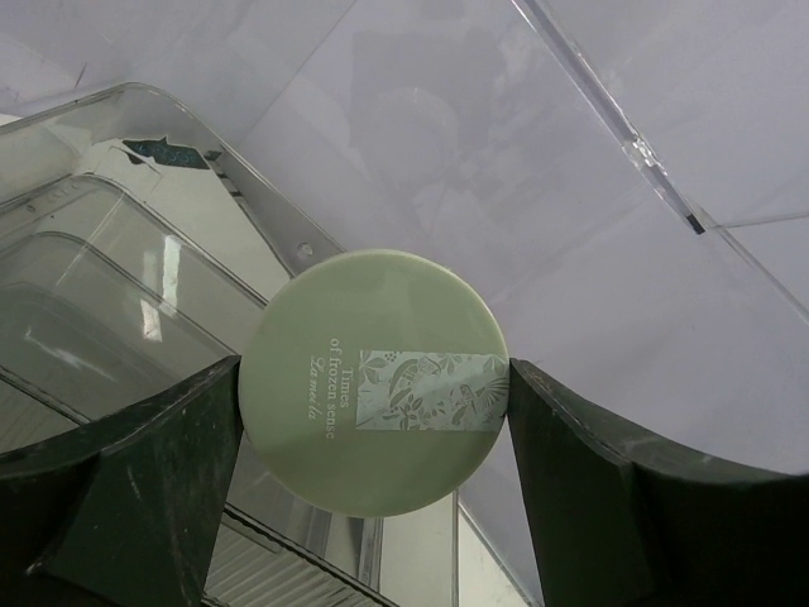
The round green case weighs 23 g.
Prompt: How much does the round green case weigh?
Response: The round green case weighs 23 g.

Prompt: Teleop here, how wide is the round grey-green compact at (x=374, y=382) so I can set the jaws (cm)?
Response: 6.8 cm

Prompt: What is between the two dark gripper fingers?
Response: A round, pale green case with a silver floral panel is between the gripper fingers.

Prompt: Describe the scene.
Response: Two dark gripper fingers hold a round, pale green case with white lettering and a silver floral panel. Behind it on the left are clear plastic containers or trays. The rest of the background is mostly a pale, greyish-lavender surface with a thin clear strip at the upper right.

